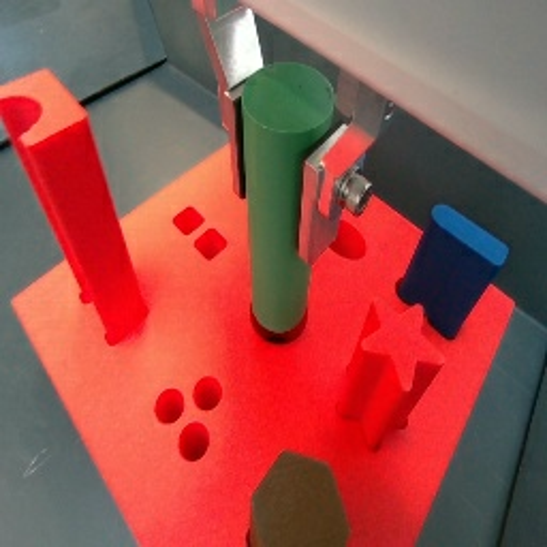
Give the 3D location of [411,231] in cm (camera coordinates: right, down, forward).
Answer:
(10.7, -2.3, 24.6)

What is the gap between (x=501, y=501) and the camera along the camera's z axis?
0.671ft

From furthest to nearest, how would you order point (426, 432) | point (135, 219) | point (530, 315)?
point (530, 315) > point (135, 219) > point (426, 432)

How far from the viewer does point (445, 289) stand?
0.623 feet

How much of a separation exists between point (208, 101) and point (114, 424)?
330 mm

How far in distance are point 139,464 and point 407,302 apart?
0.169 meters

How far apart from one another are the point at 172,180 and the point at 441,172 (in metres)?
0.252

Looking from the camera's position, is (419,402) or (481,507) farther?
(481,507)

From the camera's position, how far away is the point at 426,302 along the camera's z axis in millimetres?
203

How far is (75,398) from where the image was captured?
0.173 metres

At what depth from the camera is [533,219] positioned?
0.817 feet

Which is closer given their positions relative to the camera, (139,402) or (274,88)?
(274,88)

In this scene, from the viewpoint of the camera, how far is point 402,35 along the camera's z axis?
64 mm

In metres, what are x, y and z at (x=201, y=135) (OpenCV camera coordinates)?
(-0.075, -0.118, 0.380)

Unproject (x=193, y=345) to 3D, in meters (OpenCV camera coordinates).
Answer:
(-0.043, 0.031, 0.192)

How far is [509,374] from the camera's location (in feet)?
0.810

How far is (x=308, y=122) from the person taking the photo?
4.44 inches

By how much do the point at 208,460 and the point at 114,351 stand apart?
2.86 inches

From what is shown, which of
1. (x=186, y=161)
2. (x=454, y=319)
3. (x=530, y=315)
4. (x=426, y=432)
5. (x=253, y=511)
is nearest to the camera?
(x=253, y=511)

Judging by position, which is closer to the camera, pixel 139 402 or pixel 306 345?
pixel 139 402

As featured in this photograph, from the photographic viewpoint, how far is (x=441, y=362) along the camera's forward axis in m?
0.136

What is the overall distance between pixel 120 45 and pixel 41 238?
9.24 inches

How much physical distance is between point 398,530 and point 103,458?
0.140 metres
